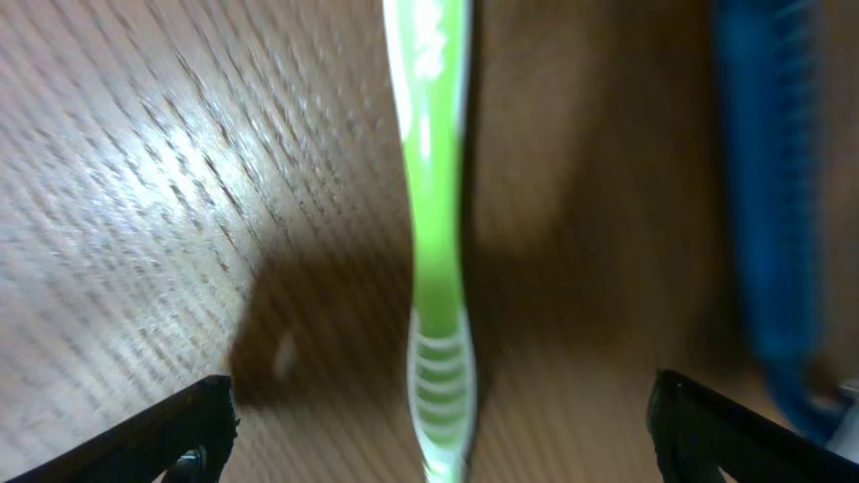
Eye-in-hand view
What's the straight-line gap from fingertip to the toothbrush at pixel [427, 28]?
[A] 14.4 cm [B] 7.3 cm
B
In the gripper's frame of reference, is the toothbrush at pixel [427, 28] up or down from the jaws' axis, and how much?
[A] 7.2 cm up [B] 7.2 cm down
A
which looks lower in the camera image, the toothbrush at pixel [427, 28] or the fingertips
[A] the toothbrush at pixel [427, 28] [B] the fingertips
B
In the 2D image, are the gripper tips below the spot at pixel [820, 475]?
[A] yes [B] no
B
